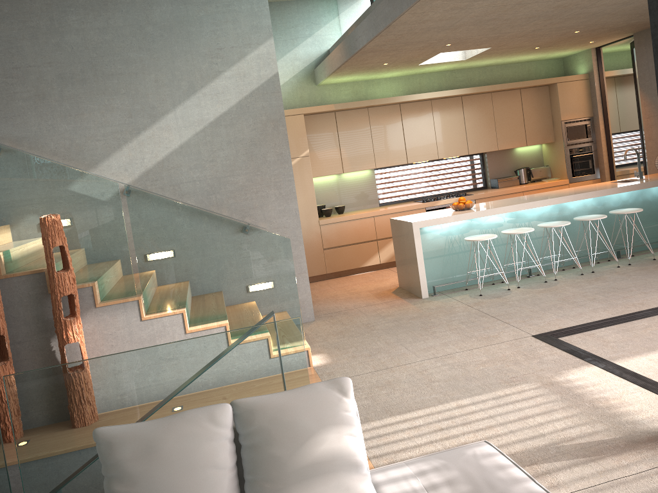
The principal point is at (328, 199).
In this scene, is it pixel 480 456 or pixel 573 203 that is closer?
pixel 480 456

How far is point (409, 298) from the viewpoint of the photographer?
667 cm

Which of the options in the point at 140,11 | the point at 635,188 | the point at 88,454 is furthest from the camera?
the point at 635,188

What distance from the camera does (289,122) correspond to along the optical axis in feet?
27.0

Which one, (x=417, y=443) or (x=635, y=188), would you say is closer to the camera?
(x=417, y=443)

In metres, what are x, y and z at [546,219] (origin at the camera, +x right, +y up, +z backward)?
(2.72, -0.25, -7.10)

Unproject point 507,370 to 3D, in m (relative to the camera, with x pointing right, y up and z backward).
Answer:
(1.32, -1.27, -4.19)

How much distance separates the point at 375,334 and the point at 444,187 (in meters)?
4.63

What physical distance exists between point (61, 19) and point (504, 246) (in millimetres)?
5541

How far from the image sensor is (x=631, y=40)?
8.95 metres

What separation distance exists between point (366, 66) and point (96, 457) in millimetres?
6197

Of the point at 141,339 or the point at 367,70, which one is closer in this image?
the point at 141,339

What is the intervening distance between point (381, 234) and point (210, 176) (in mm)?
3380

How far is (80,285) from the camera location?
14.6ft

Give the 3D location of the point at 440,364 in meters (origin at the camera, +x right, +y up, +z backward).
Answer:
(0.88, -1.31, -4.49)

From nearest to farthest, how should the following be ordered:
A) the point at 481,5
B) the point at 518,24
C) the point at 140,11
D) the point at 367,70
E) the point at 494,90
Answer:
the point at 481,5 < the point at 140,11 < the point at 518,24 < the point at 367,70 < the point at 494,90

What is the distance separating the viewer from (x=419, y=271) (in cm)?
657

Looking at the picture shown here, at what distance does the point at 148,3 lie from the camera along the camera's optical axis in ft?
19.2

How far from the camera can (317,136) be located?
28.1 feet

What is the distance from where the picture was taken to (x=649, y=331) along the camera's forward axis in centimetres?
462

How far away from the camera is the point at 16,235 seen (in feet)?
14.5

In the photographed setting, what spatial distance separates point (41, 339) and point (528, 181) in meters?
7.74

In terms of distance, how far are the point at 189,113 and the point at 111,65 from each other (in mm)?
903
